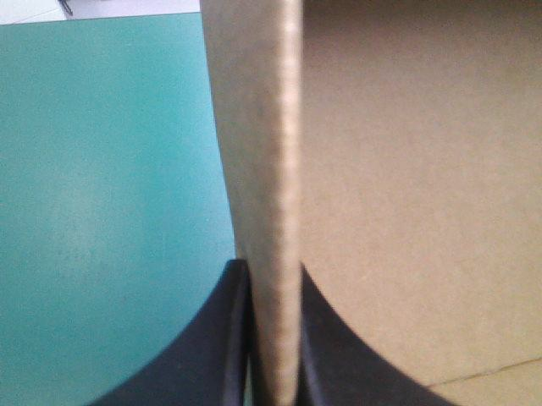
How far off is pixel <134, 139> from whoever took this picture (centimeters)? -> approx. 44.8 centimeters
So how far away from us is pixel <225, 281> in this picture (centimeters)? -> approx. 10.2 centimeters
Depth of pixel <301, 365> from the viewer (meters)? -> approx. 0.072 meters
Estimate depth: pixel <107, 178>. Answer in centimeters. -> approx. 42.4 centimeters
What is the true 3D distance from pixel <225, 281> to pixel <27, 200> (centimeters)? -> approx. 37.9 centimeters
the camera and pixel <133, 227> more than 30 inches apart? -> no
